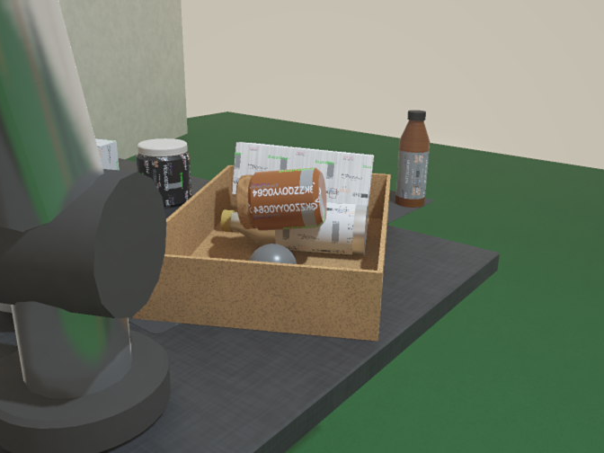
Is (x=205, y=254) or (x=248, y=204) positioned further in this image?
(x=205, y=254)

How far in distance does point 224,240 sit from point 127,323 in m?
0.38

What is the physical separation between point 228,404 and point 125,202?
19.6 centimetres

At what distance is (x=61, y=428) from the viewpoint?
0.43 m

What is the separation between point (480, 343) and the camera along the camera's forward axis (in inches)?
86.36

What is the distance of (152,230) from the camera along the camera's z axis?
467 mm

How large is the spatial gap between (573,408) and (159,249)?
1744 mm

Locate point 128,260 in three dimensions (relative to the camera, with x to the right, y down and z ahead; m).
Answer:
(-0.125, 0.024, 0.434)

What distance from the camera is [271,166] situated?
82.7 cm

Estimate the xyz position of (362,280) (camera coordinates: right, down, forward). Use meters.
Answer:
(0.059, 0.053, 0.584)

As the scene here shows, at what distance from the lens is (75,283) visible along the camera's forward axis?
39.9 cm

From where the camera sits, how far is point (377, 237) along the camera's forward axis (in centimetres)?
87.2

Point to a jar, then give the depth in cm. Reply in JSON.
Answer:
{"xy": [282, 199], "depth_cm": 71.2}

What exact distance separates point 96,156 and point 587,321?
2369mm

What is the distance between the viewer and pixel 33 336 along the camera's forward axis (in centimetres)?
43.8

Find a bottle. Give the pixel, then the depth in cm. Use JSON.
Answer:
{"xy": [413, 162], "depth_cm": 99.3}

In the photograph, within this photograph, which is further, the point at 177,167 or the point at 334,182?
the point at 177,167

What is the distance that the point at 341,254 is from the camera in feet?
2.65

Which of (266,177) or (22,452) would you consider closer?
(22,452)
